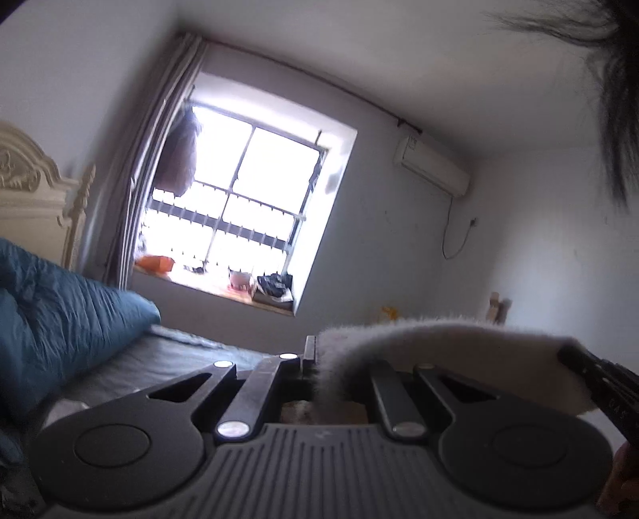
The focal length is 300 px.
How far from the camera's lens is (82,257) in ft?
5.067

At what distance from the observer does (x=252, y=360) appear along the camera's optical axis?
152.5cm

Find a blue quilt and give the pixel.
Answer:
(60, 311)

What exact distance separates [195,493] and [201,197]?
2.903 m

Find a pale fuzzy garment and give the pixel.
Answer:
[439,339]

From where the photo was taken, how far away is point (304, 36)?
5.485 feet

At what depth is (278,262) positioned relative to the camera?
292.5cm

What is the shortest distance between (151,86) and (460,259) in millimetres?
2978

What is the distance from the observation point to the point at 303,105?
2.220 meters

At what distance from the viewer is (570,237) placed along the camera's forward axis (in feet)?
4.958

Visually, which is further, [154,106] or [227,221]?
[227,221]

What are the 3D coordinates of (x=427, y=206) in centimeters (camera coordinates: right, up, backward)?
(99.9, 62.1, -261.1)

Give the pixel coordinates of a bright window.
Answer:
(248, 200)

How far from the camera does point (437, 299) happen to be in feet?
8.587

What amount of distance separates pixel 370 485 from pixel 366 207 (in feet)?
8.276

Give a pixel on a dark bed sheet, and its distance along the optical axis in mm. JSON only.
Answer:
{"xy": [180, 359], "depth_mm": 1242}

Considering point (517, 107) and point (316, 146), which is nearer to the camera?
point (517, 107)

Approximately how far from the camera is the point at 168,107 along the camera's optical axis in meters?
1.850

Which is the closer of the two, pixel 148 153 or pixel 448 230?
pixel 148 153

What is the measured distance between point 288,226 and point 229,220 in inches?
22.96

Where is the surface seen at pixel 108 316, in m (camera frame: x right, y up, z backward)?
(-0.889, -0.182, -1.007)
